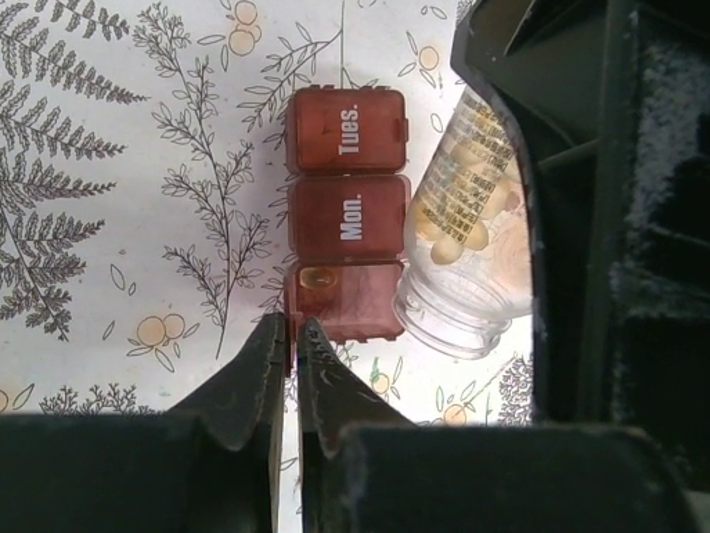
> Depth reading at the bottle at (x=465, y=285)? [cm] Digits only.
14.7
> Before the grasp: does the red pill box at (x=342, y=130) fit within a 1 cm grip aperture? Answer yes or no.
no
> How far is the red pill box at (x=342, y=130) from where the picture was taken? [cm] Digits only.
17.4
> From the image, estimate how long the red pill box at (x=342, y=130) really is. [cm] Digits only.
4.1
